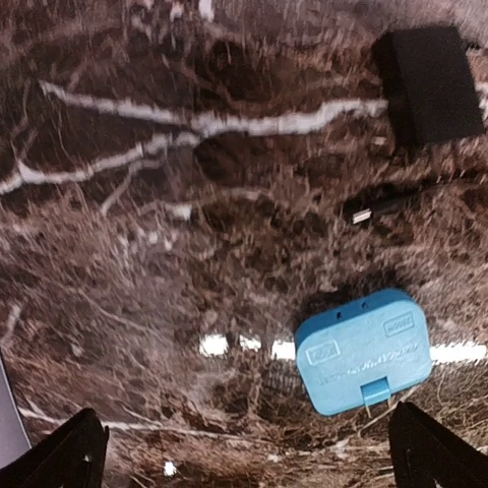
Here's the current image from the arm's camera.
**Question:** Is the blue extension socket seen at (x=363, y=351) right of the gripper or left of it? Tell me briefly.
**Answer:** The blue extension socket seen at (x=363, y=351) is positioned to the gripper's right.

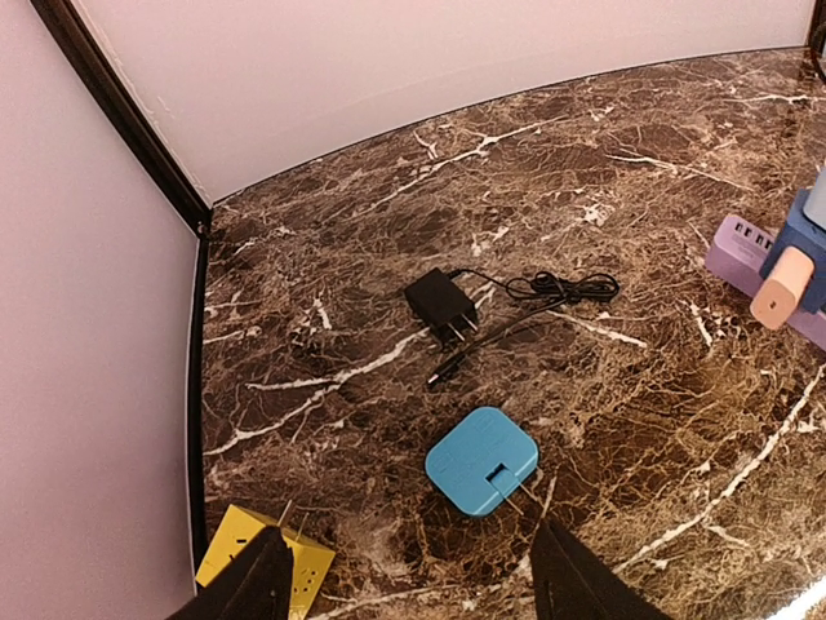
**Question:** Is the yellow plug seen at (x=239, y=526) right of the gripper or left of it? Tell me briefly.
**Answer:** The yellow plug seen at (x=239, y=526) is positioned to the gripper's left.

